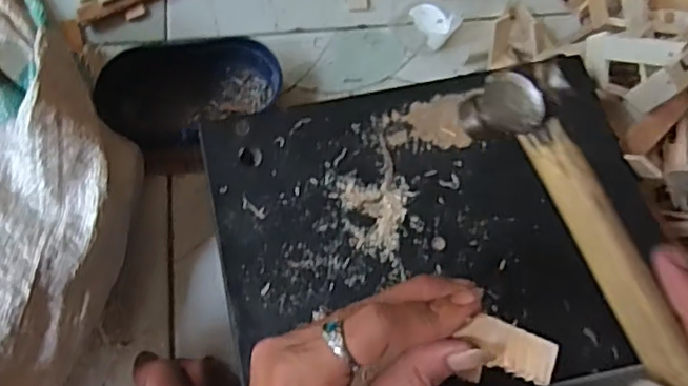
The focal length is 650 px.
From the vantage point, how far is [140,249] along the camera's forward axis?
53.6 centimetres

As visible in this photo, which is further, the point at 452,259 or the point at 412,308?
the point at 452,259

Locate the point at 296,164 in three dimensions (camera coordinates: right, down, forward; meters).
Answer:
(-0.034, -0.020, 0.436)

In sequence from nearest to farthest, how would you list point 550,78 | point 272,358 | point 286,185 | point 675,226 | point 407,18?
point 550,78 < point 272,358 < point 286,185 < point 675,226 < point 407,18

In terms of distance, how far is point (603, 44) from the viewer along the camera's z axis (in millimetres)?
493

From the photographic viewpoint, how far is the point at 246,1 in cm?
61.0

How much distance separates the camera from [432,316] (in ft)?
1.008

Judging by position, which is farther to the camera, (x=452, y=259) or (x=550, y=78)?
(x=452, y=259)

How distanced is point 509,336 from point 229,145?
0.213m

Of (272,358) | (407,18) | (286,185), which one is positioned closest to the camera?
(272,358)

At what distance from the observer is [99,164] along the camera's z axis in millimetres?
441

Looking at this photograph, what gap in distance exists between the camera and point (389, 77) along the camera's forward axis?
0.603m

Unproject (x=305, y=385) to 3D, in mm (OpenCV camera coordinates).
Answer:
(-19, 82, 296)

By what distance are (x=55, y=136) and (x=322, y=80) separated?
0.838 feet

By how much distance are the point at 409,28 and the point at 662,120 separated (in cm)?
23.1

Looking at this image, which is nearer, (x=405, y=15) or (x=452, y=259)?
(x=452, y=259)

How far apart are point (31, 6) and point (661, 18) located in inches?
18.97

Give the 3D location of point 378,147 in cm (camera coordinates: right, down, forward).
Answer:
(2.1, -3.2, 44.4)

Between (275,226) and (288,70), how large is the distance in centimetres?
21.4

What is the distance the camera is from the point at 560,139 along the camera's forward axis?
0.260 meters

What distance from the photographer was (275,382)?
0.304 metres

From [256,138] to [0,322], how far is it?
7.80 inches

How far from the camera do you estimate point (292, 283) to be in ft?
1.364
